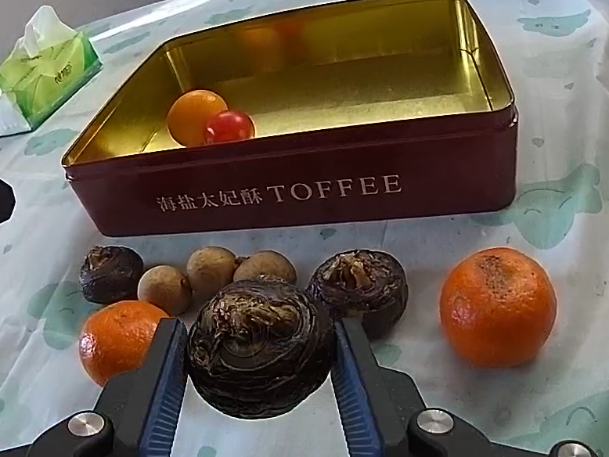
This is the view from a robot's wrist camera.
Looking at the picture, what's the actual width of the rough brown ball-shaped fruit near column 261, row 342?
1) 0.4 centimetres
2) 3.3 centimetres
3) 1.7 centimetres
4) 0.8 centimetres
2
Depth comparison between the rough brown ball-shaped fruit near column 261, row 342 and the small glossy red tomato: which is farther?
1) the rough brown ball-shaped fruit
2) the small glossy red tomato
2
